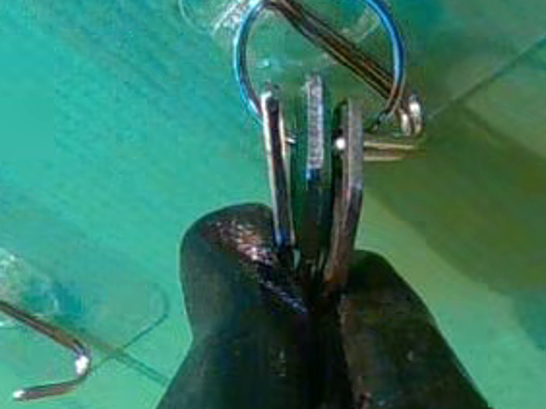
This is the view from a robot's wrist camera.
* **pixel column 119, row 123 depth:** 12 centimetres
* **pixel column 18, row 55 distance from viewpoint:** 11 centimetres
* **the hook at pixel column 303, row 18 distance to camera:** 10 centimetres
